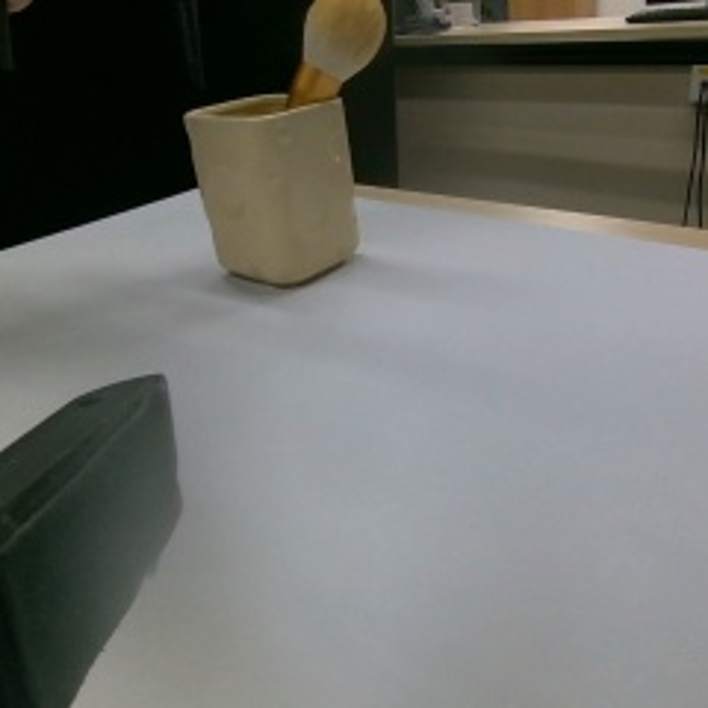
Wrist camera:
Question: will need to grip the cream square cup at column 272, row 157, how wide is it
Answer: ~0.097 m

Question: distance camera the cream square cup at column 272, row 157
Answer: ~0.377 m

